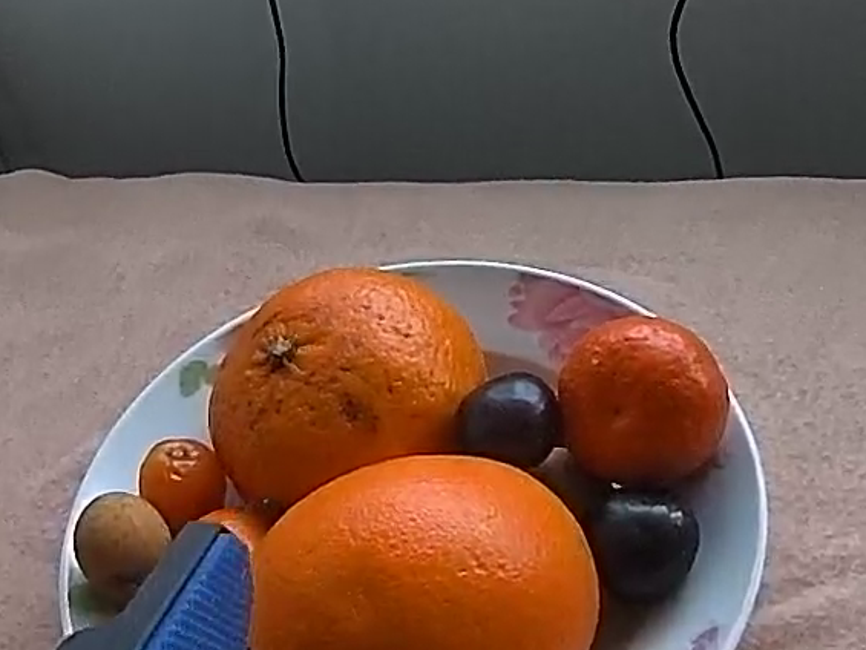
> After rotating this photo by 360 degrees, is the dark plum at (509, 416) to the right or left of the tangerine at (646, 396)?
left
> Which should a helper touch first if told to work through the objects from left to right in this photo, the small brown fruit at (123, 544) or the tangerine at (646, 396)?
the small brown fruit
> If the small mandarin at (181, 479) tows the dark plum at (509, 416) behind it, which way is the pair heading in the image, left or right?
left
